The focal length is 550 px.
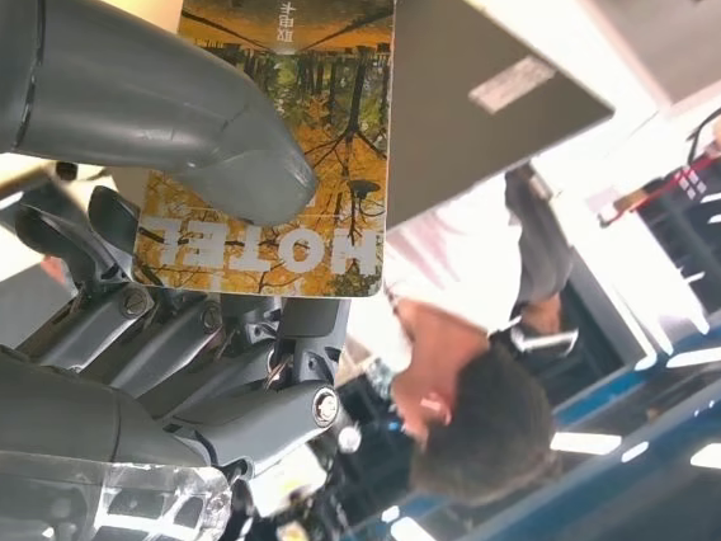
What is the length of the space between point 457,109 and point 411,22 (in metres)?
0.12

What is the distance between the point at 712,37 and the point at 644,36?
0.281 ft

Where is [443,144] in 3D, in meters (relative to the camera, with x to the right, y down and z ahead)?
(0.063, -0.098, 0.442)

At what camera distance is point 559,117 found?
451mm

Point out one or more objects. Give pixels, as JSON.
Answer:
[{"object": "card", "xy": [302, 92]}]

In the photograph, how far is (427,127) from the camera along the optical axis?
453mm

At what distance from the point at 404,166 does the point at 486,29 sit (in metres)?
0.17

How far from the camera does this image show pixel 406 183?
0.42 metres

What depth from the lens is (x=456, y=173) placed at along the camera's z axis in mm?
426

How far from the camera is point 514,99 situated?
1.520 ft

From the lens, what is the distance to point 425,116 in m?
0.46

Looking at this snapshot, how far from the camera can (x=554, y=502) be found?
13.748 feet

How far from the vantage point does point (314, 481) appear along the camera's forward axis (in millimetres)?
2021

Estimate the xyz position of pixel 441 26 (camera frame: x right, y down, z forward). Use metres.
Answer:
(0.071, -0.222, 0.516)
